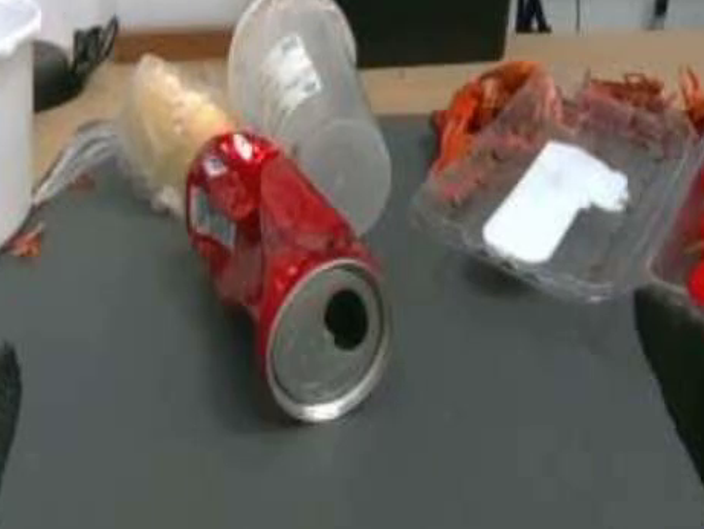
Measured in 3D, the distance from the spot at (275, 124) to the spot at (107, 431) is 181 mm.
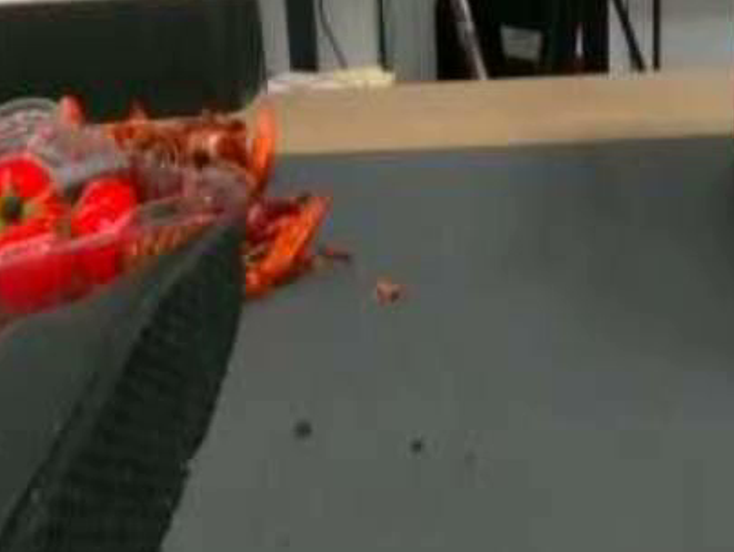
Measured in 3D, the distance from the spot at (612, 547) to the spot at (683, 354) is 98 mm.
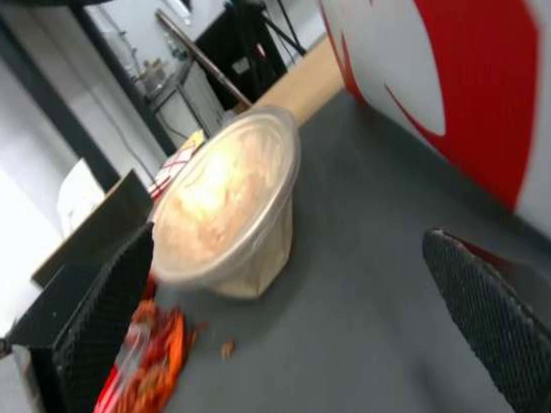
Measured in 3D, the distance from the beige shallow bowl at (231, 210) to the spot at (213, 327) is 112 mm.
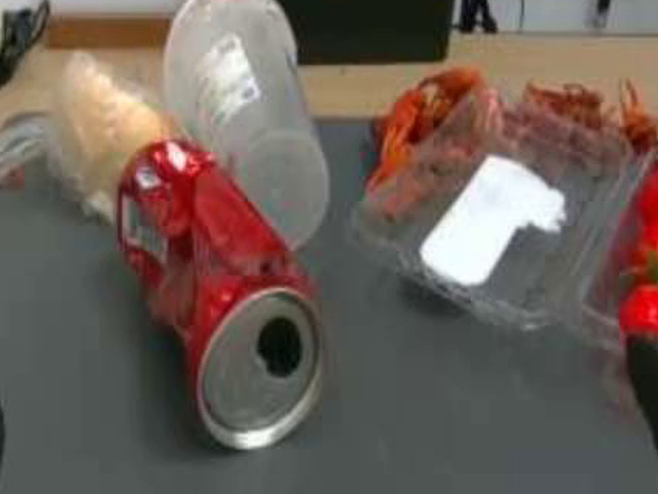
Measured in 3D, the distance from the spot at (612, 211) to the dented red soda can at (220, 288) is 229 mm.
